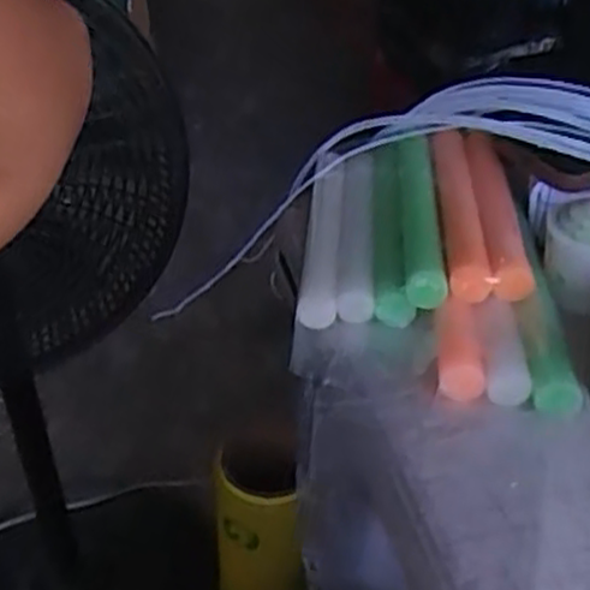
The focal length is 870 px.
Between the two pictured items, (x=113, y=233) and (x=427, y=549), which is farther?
(x=113, y=233)

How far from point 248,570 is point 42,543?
57.8 cm

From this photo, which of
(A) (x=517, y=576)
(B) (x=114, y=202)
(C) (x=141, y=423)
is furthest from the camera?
(C) (x=141, y=423)

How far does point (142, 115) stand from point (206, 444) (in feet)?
2.782

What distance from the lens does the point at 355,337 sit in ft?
1.662

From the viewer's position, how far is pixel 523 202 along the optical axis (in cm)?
59.0

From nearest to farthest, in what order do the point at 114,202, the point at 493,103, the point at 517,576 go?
the point at 517,576 → the point at 493,103 → the point at 114,202

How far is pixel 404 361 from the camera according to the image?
480 mm

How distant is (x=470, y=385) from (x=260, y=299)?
3.876 ft

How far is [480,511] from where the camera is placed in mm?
404

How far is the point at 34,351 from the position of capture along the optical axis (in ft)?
2.931

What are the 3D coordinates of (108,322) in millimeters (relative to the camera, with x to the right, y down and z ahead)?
(-197, 29, 907)

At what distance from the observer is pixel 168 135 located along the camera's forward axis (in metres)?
0.795

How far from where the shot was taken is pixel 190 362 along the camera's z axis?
65.63 inches

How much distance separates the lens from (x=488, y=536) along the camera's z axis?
39.6 centimetres

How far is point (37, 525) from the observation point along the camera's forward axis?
127.9cm

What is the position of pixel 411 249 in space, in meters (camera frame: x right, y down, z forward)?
(0.067, -0.027, 0.506)

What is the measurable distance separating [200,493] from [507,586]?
3.351 feet

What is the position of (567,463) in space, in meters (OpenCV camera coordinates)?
(0.129, 0.079, 0.424)

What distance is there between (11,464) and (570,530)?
124.8cm

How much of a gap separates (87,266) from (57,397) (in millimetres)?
862

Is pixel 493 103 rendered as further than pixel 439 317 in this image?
Yes

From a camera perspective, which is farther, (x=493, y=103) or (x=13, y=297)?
(x=13, y=297)
